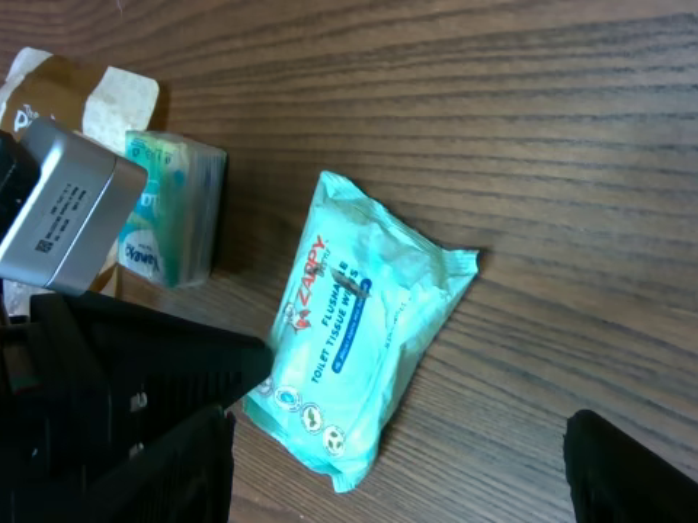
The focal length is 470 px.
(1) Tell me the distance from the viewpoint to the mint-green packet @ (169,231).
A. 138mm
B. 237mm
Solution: B
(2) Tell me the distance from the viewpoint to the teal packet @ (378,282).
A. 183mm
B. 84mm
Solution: A
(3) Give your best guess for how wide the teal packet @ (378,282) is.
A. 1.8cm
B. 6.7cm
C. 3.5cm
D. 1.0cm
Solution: B
